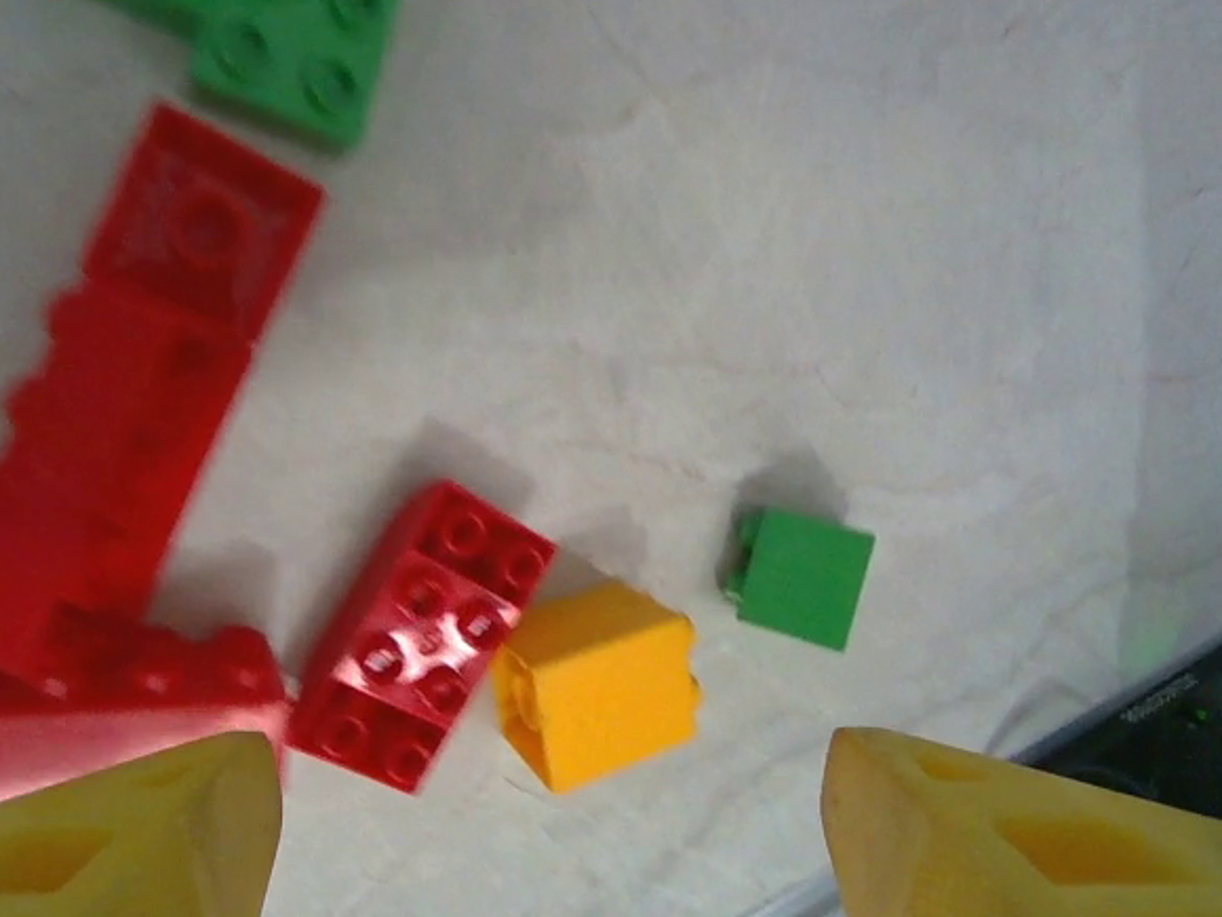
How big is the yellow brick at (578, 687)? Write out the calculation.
True size ≈ 5.1 cm
Endpoints: (501, 719), (692, 642)
Size in the image = √((692 - 501)² + (719 - 642)²) = 206 px
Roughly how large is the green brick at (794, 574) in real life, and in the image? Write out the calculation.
True size ≈ 3.2 cm
Endpoints: (739, 560), (857, 592)
Size in the image = √((857 - 739)² + (592 - 560)²) = 122 px
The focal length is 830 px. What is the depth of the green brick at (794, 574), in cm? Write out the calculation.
Distance from the camera = focal length · true size / size in the image = 830 · 3.2 / 122 = 21.8 cm
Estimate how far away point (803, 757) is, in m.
0.26
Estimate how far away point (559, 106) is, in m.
0.19
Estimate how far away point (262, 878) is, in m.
0.09
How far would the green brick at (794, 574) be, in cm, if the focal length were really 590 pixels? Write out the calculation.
Distance from the camera = focal length · true size / size in the image = 590 · 3.2 / 122 = 15.5 cm
